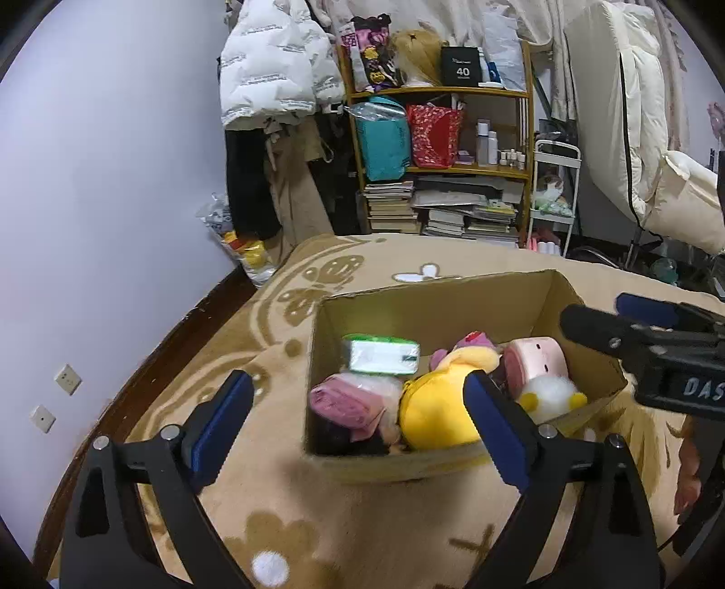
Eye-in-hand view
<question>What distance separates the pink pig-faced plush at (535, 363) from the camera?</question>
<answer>22.0 centimeters, roughly.</answer>
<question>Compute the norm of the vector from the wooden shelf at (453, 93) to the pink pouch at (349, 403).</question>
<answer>I get 106.3 centimeters.</answer>
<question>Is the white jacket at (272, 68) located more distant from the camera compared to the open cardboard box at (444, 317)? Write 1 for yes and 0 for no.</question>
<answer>1</answer>
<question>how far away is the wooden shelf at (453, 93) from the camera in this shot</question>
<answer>Estimated at 77.5 centimeters.</answer>
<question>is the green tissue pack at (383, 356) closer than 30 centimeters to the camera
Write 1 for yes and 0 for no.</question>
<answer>1</answer>
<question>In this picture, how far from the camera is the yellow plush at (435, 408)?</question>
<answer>Around 19.2 centimeters.</answer>
